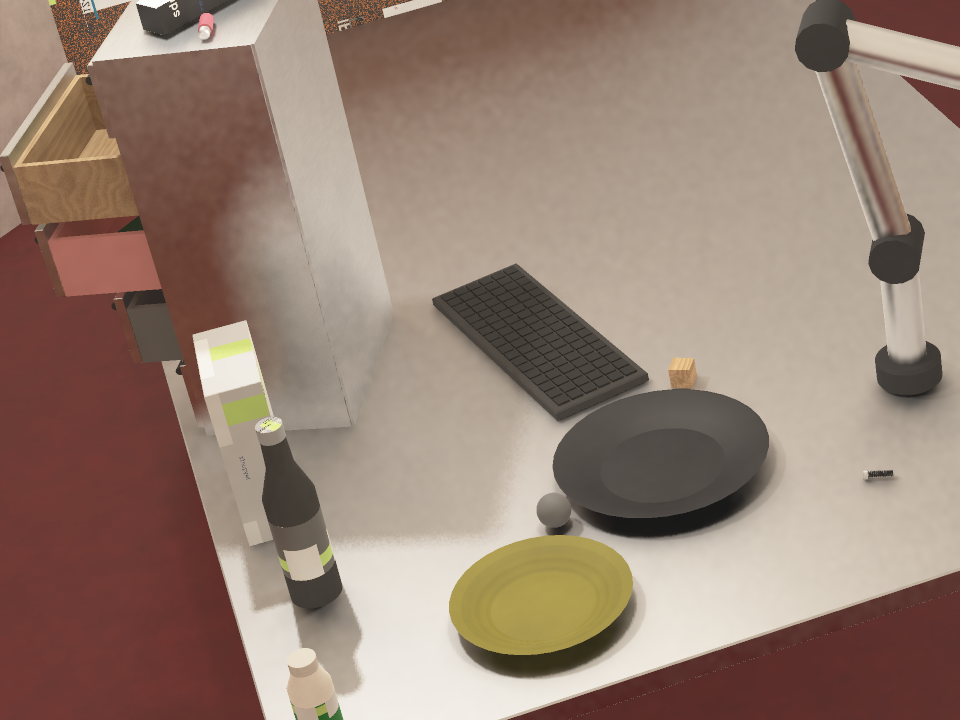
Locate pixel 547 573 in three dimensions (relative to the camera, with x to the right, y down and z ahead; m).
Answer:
(0.074, 0.235, 2.459)

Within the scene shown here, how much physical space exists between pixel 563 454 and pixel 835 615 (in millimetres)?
426

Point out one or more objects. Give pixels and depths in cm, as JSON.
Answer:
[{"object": "cube", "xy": [682, 372], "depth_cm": 270.9}, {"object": "bottle", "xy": [296, 522], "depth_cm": 242.9}]

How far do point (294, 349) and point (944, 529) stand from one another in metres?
0.82

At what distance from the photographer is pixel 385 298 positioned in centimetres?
296.5

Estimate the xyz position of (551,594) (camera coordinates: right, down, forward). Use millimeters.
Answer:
(78, 255, 2427)

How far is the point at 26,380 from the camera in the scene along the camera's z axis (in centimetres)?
445.0

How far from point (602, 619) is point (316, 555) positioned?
331 millimetres

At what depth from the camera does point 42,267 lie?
4845 millimetres

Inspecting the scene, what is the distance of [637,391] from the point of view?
8.970 feet

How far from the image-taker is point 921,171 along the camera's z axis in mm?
3056

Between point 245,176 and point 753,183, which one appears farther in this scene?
point 753,183

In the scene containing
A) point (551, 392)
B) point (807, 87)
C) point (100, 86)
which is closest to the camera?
point (100, 86)

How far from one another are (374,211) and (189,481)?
0.97 m

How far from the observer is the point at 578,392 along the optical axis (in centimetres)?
272.6

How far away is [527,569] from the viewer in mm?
2467

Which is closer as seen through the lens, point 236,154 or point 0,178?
point 236,154

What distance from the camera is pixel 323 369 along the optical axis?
274.5cm
